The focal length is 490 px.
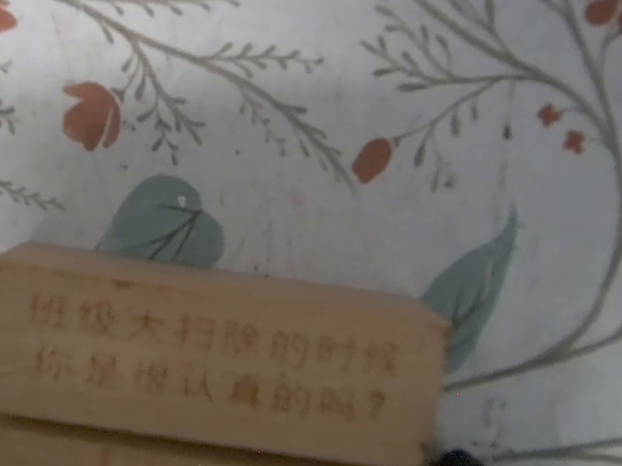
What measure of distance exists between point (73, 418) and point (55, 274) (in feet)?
0.075

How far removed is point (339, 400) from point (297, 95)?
0.164 ft

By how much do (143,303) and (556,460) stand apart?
88 millimetres

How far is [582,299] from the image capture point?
0.108 meters

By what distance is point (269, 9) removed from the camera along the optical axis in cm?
8.6

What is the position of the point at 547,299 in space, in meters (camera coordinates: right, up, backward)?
(0.043, -0.012, -0.106)

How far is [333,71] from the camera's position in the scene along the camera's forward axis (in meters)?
0.090

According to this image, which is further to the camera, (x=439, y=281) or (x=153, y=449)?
(x=439, y=281)

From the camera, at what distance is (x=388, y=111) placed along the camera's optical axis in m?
0.094

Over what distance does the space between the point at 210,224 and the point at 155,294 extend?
0.019 metres

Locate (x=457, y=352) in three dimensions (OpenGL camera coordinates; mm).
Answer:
(26, -21, -104)

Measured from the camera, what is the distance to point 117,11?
0.080 meters

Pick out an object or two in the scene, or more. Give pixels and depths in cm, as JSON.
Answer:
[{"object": "stacked tan bars", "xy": [207, 377], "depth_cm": 7.9}]

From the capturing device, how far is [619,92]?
103 mm

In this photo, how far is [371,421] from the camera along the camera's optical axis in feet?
0.282

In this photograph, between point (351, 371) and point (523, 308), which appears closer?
point (351, 371)

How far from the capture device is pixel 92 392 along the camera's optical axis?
7.5 centimetres
